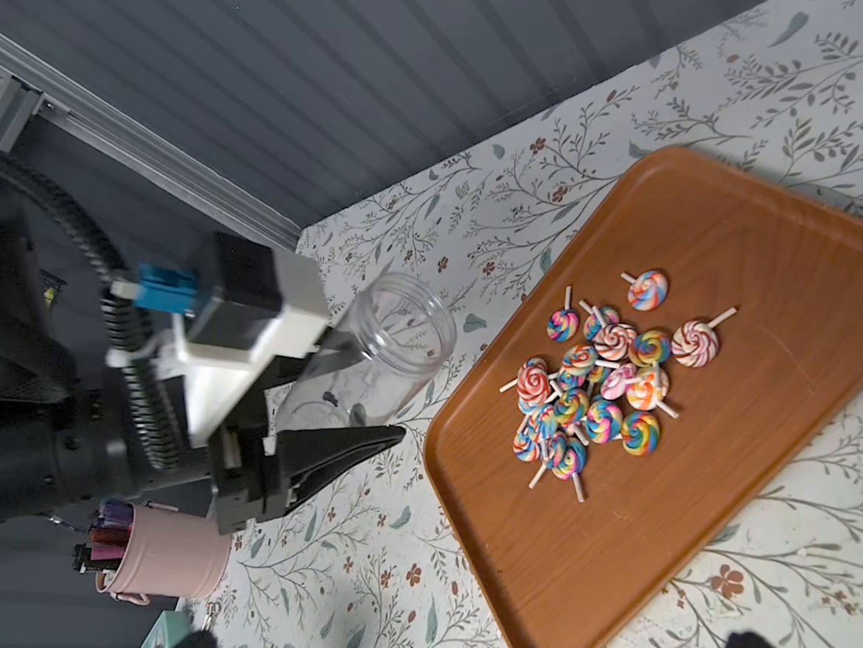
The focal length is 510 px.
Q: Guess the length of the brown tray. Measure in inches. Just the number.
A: 12.2
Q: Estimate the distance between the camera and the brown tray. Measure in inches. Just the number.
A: 11.0
